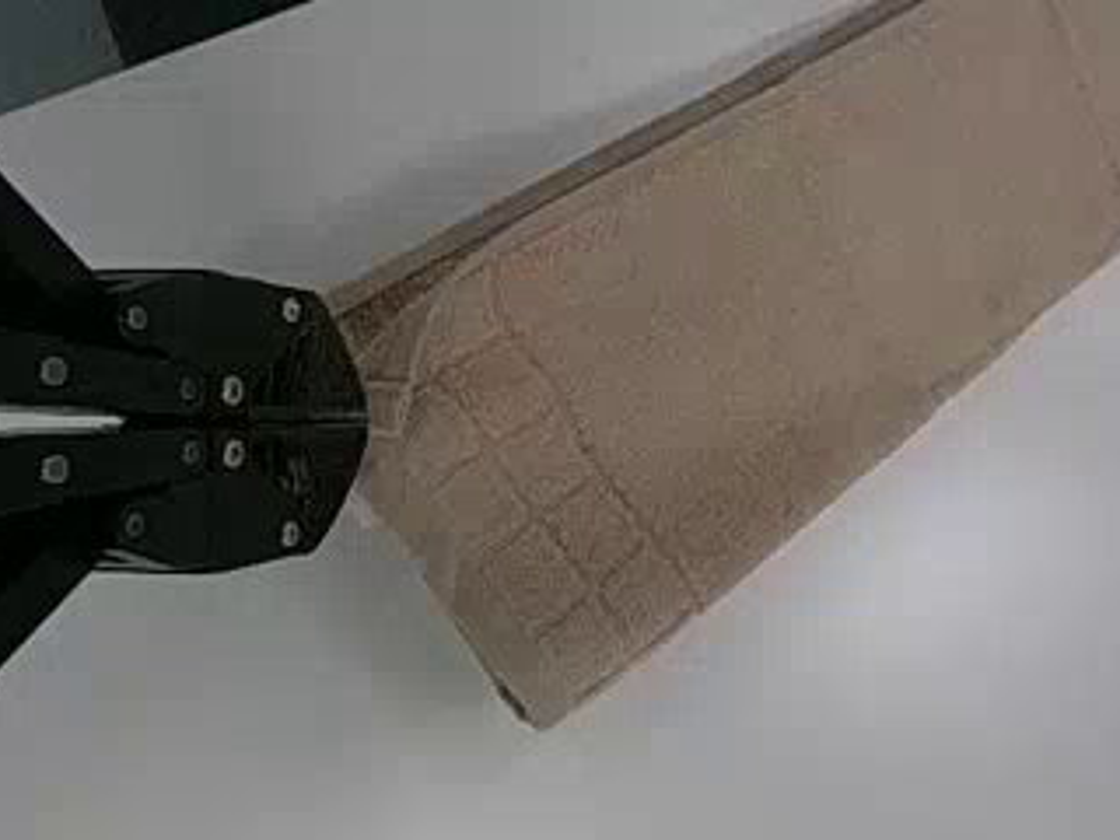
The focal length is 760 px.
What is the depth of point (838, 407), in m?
0.319
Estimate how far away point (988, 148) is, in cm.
36.7
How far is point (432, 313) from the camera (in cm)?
24.4
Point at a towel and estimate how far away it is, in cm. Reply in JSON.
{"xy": [778, 316], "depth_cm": 30.9}
